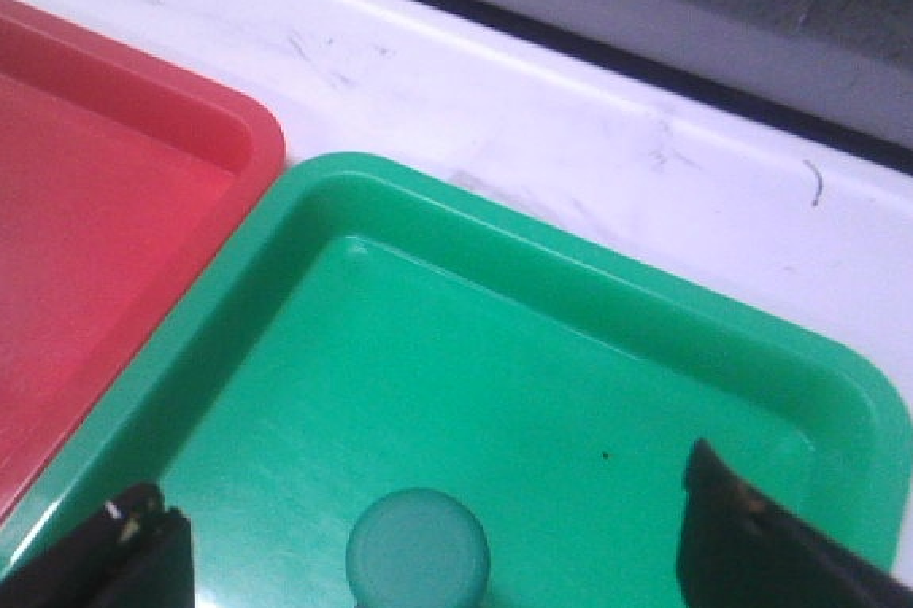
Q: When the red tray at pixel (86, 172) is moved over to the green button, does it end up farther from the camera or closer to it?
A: closer
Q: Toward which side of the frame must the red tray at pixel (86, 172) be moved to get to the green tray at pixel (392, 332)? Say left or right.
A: right
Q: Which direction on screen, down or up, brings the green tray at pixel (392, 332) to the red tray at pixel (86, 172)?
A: up
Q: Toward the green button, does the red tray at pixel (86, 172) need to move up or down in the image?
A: down
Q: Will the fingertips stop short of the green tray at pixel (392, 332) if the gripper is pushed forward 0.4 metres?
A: no
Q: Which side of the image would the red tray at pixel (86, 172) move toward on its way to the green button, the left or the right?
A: right
